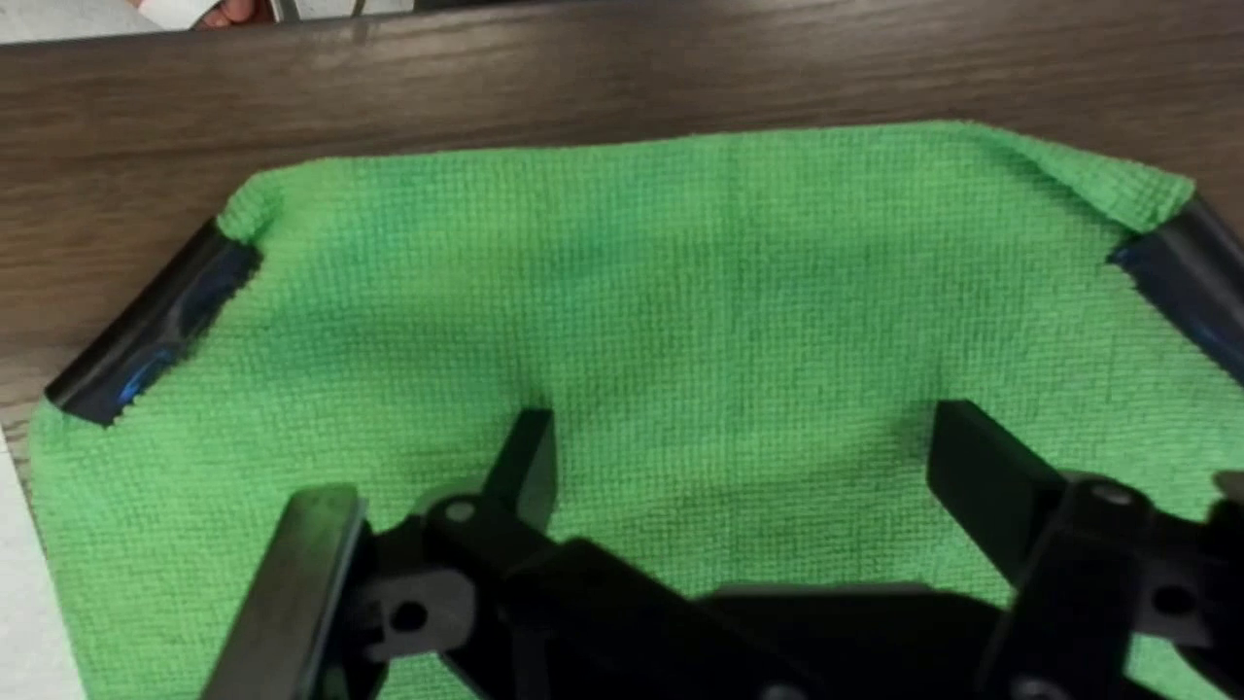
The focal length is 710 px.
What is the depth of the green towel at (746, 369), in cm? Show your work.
Physical span ~ 24.5 cm
Endpoints: (33, 455), (1163, 320)
Apparent span = sqrt((1163 - 33)**2 + (455 - 320)**2) = 1138 px
Distance from the camera = focal length * physical span / apparent span = 710 * 24.5 / 1138 = 15.3 cm
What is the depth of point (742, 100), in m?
0.149
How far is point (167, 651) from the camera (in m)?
0.165
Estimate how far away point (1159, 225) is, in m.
0.146
